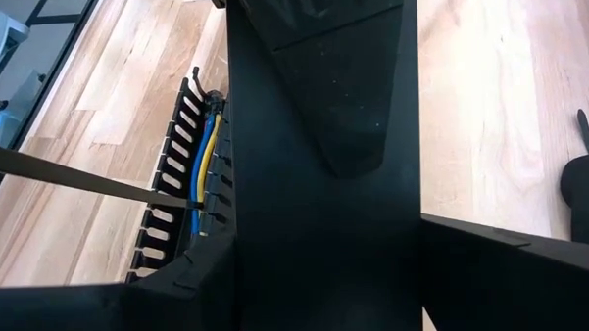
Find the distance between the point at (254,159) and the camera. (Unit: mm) 84
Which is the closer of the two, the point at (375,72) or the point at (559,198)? point at (375,72)
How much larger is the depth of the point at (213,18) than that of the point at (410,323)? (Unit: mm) 275
